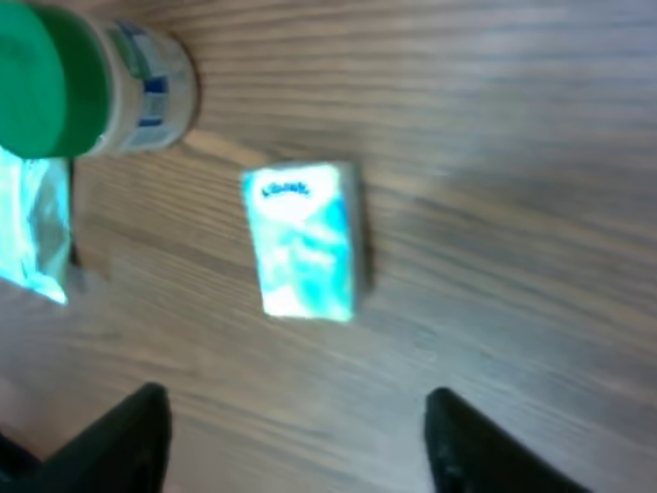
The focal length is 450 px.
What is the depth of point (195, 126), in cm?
25.5
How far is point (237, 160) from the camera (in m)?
0.248
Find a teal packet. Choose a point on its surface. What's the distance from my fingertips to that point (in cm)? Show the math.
Where the fingertips would meet: pixel (300, 407), depth ≈ 9.5 cm
Teal packet: pixel (300, 193), depth ≈ 20.4 cm
Ahead = object depth − fingertip depth = 20.4 − 9.5 = 10.9 cm
Right of the fingertips ≈ 0.0 cm
Down from the fingertips ≈ -5.8 cm
Straight-line distance = √(ahead² + right² + down²) = √(10.9² + 0.0² + (-5.8)²) = 12.3 cm
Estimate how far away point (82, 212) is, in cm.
32.2
